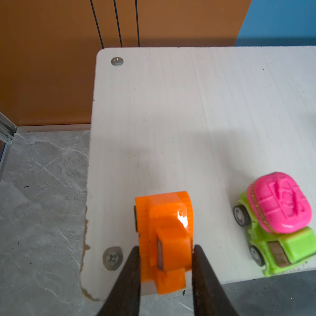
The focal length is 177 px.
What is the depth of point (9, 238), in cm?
41.3
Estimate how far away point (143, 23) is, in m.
0.327
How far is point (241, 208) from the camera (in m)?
0.114
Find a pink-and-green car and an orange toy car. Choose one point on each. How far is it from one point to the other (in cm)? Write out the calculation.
Pink-and-green car: pixel (278, 219), depth ≈ 9.0 cm
Orange toy car: pixel (166, 238), depth ≈ 7.3 cm
Offset across the image ≈ 5.7 cm
Depth offset = 9.0 - 7.3 = 1.7 cm
Total distance = √(offset across the image² + depth offset²) = √(5.7² + 1.7²) = 5.9 cm
